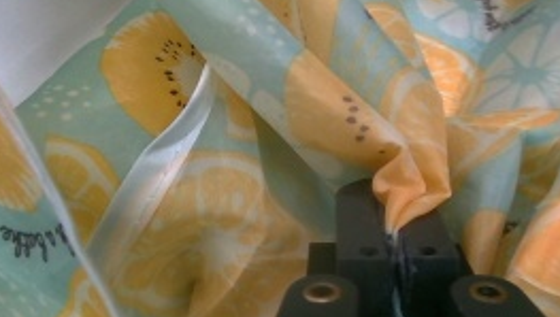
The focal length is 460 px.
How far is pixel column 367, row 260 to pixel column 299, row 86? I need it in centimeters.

Straight line: 4 centimeters.

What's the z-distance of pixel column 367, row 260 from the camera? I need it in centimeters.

Looks like 8 centimeters.

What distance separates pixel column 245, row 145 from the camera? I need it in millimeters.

The camera is 113 millimeters from pixel column 245, row 145.

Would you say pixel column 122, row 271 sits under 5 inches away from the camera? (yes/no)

Yes

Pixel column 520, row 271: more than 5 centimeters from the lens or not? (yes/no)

Yes

